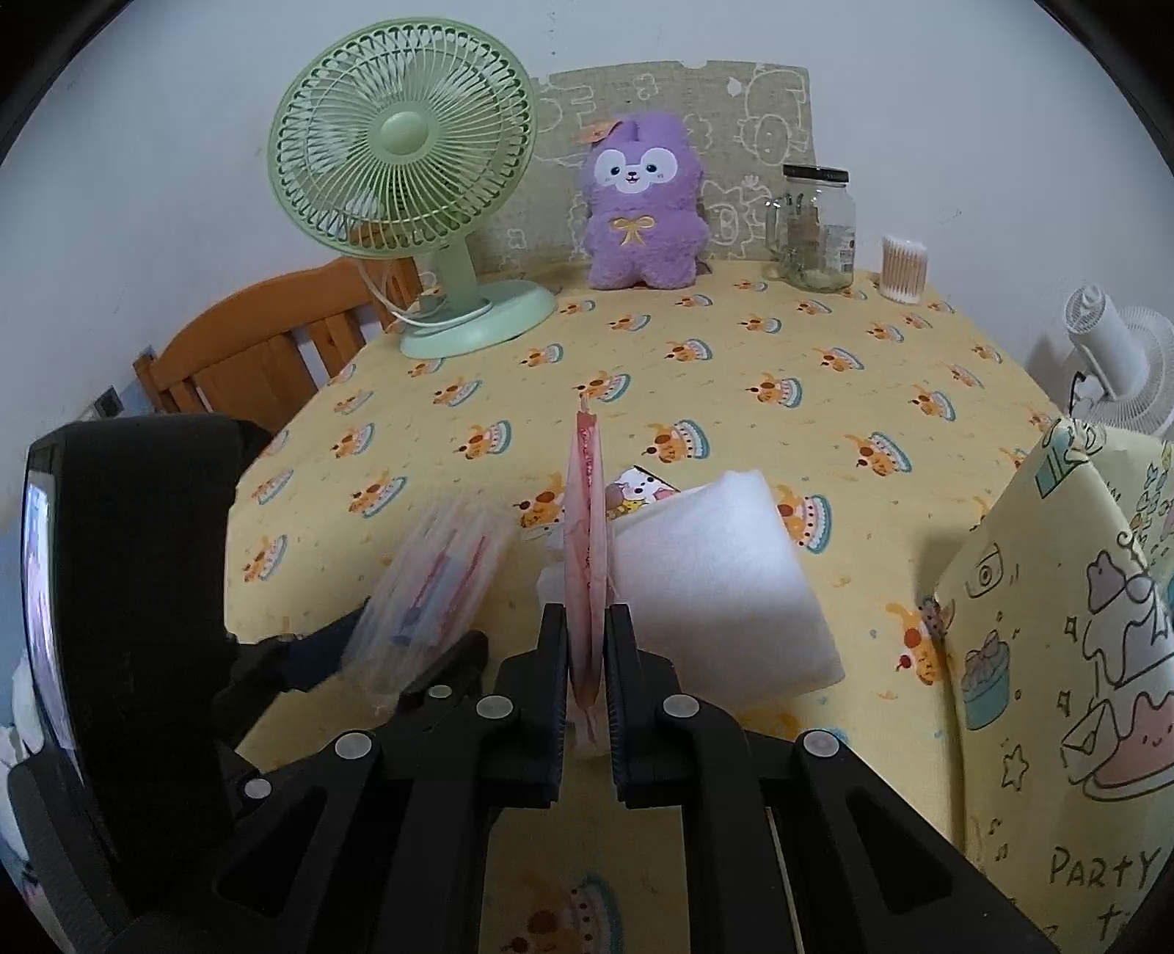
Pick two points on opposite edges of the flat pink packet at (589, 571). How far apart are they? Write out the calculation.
Real span ≈ 1.1 cm
Endpoints: (563, 571), (608, 571)
Span in pixels = 608 − 563 = 45 px
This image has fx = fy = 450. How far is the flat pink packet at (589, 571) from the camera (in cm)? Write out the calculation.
Depth = focal length × real span / span in pixels = 450 × 1.1 / 45 = 11.0 cm
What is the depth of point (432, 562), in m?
0.175
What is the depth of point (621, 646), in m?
0.098
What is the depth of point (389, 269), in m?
0.538
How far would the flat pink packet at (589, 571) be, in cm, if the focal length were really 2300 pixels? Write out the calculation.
Depth = focal length × real span / span in pixels = 2300 × 1.1 / 45 = 56.2 cm
